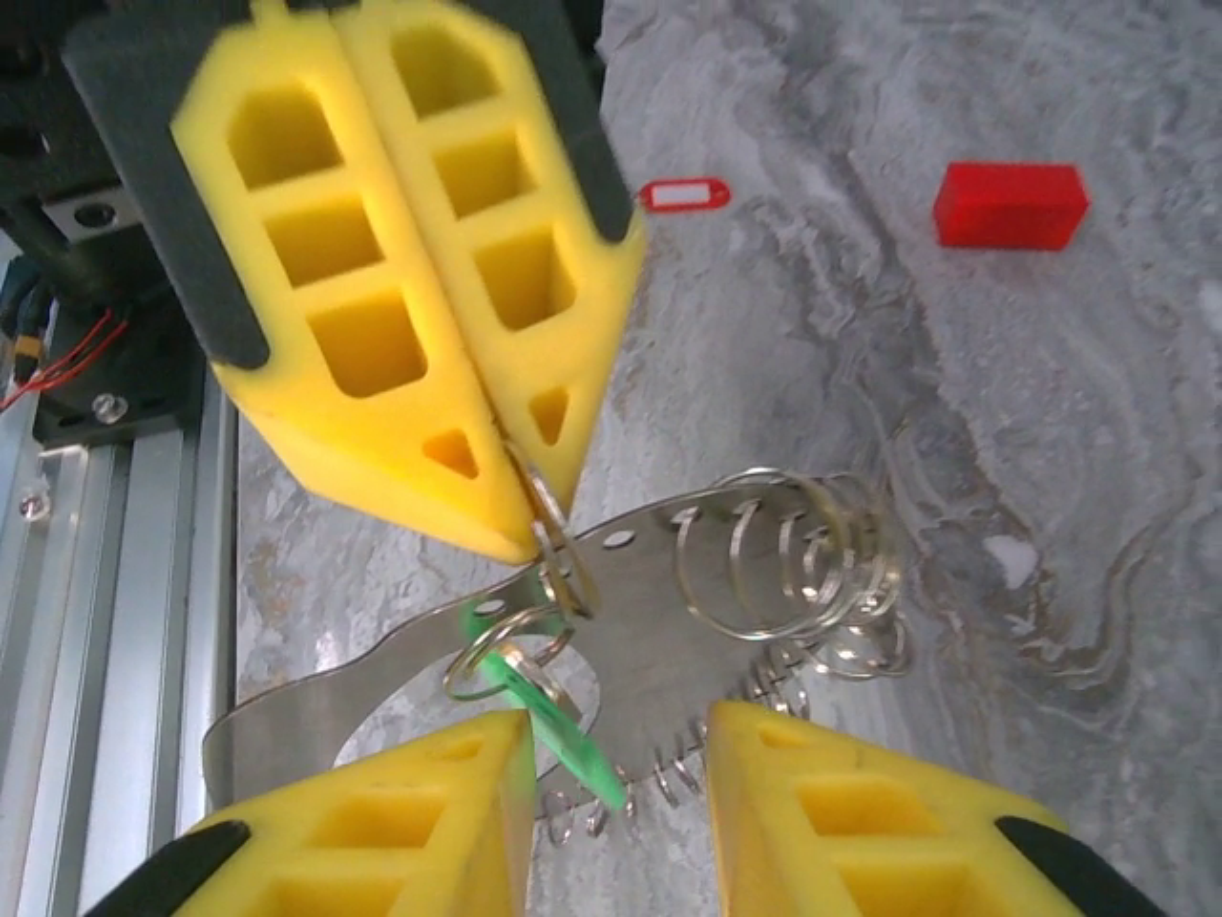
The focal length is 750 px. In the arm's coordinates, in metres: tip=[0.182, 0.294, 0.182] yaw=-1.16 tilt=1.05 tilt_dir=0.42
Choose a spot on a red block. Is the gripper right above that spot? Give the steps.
Red block: pixel (1011, 203)
Going straight down, the gripper lands at: (634, 879)
Offset right in the picture: about 0.184 m
Offset up in the picture: about 0.269 m
Picture right, in the arm's axes = (cos(yaw), sin(yaw)) = (cos(-1.16), sin(-1.16)) = (0.399, -0.917)
Picture up, in the arm's axes = (-sin(yaw), cos(yaw)) = (0.917, 0.399)
Move = offset right * picture right + offset up * picture up = 0.184 * (0.399, -0.917) + 0.269 * (0.917, 0.399) = (0.320, -0.061) m
Target = tip + move = (0.182, 0.294) + (0.320, -0.061) = (0.502, 0.233) m
Distance to move = sqrt(0.320^2 + (-0.061)^2) = 0.326 m
Lined up (within 0.02 m)? 0.326 >= 0.02, so no
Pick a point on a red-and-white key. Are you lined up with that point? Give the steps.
Red-and-white key: pixel (686, 191)
Going straight down, the gripper lands at: (634, 879)
Offset right in the picture: about 0.037 m
Offset up in the picture: about 0.326 m
Picture right, in the arm's axes = (cos(yaw), sin(yaw)) = (cos(-1.16), sin(-1.16)) = (0.399, -0.917)
Picture up, in the arm's axes = (-sin(yaw), cos(yaw)) = (0.917, 0.399)
Move = offset right * picture right + offset up * picture up = 0.037 * (0.399, -0.917) + 0.326 * (0.917, 0.399) = (0.314, 0.096) m
Target = tip + move = (0.182, 0.294) + (0.314, 0.096) = (0.496, 0.390) m
Distance to move = sqrt(0.314^2 + 0.096^2) = 0.328 m
Lined up (within 0.02 m)? 0.328 >= 0.02, so no
